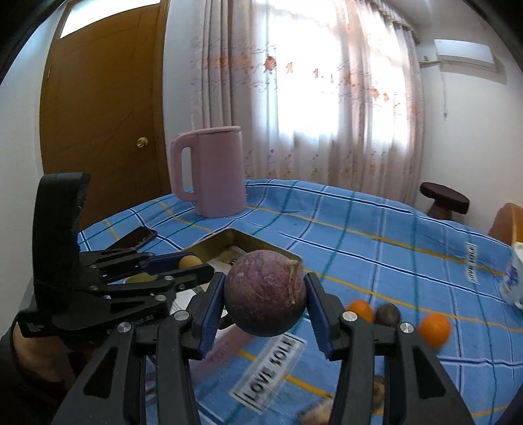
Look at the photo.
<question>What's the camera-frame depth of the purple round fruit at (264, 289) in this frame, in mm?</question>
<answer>That's 89 mm.</answer>
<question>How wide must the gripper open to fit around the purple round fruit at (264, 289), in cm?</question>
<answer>Maybe 4.2 cm.</answer>
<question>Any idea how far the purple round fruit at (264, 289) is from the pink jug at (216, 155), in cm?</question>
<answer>Around 39.8 cm.</answer>
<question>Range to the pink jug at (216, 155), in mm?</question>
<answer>That's 424 mm.</answer>
